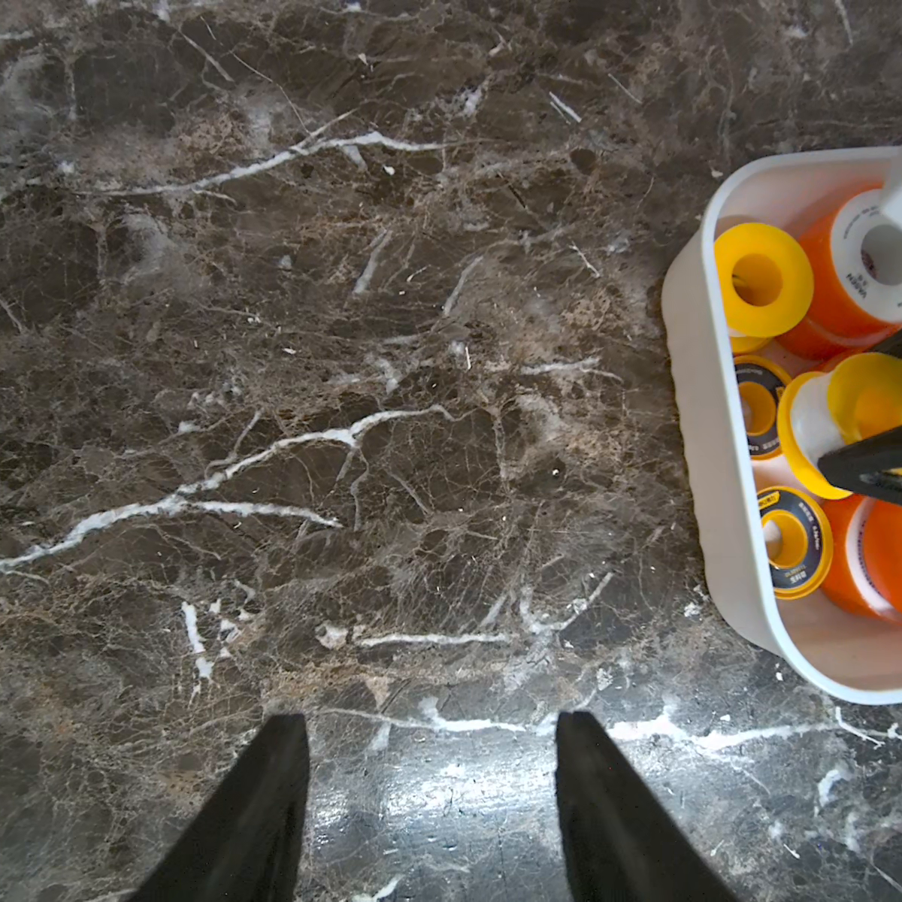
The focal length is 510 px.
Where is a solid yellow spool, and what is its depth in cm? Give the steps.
Position in the image: (761, 264)
Edge pixels: (755, 222), (776, 335)
Apparent span = sqrt((776 - 755)^2 + (335 - 222)^2) = 115 px
True span ≈ 5.8 cm
Depth = focal length * true span / apparent span = 510 * 5.8 / 115 = 25.7 cm
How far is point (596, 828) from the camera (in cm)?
7.4
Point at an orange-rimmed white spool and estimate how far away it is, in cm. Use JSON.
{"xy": [882, 276], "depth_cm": 28.2}
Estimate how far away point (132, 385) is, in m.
0.284
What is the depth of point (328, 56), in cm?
31.6
